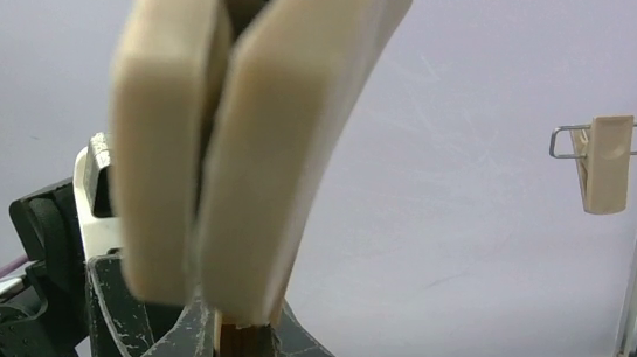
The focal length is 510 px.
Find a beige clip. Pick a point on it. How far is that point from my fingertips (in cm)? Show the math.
Where the fingertips would meet: at (239, 293), depth ≈ 15.0 cm
Beige clip: at (603, 141), depth ≈ 26.3 cm
Ahead = object depth − fingertip depth = 26.3 − 15.0 = 11.3 cm
Right of the fingertips ≈ 19.0 cm
Down from the fingertips ≈ -6.6 cm
Total distance = √(ahead² + right² + down²) = √(11.3² + 19.0² + (-6.6)²) = 23.1 cm
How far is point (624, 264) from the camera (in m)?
0.761
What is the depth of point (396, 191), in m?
0.706
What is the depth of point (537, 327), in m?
0.802
